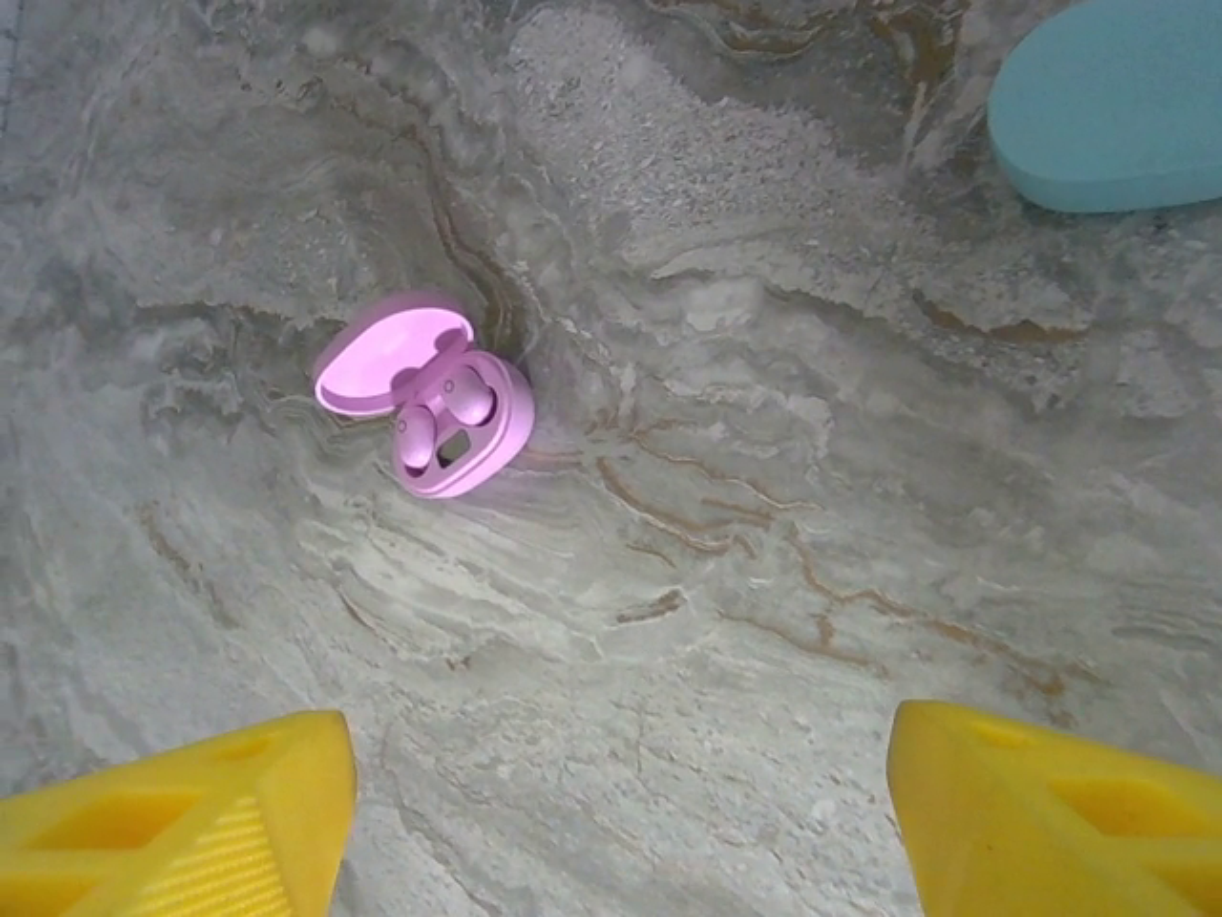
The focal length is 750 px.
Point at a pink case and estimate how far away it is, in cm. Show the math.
Position in the image: (388, 363)
Edges: (355, 321), (501, 467)
Span in the image = √((501 - 355)² + (467 - 321)²) = 206 px
Actual span ≈ 6.6 cm
Distance = focal length × actual span / span in the image = 750 × 6.6 / 206 = 24.0 cm
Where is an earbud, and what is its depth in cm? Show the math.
Position in the image: (468, 400)
Edges: (449, 378), (488, 417)
Span in the image = √((488 - 449)² + (417 - 378)²) = 55 px
Actual span ≈ 1.9 cm
Distance = focal length × actual span / span in the image = 750 × 1.9 / 55 = 25.9 cm
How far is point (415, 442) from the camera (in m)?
0.258
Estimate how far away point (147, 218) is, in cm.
44.4
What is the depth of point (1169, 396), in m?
0.158
